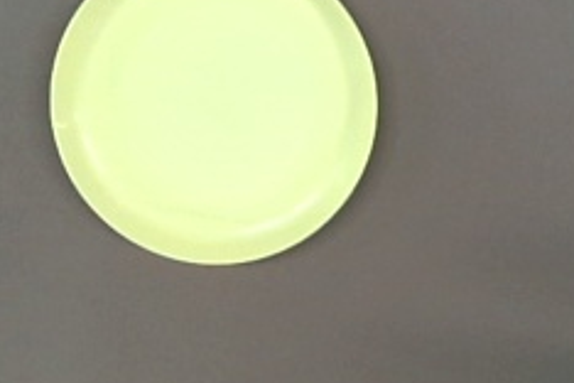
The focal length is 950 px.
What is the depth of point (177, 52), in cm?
54.5
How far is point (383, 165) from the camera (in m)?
0.56
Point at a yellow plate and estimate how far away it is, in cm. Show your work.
Location: (214, 77)
Edges: (52, 103), (376, 103)
Apparent span = 376 - 52 = 324 px
Physical span ~ 18.6 cm
Distance from the camera = focal length * physical span / apparent span = 950 * 18.6 / 324 = 54.5 cm
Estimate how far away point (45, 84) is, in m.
0.56
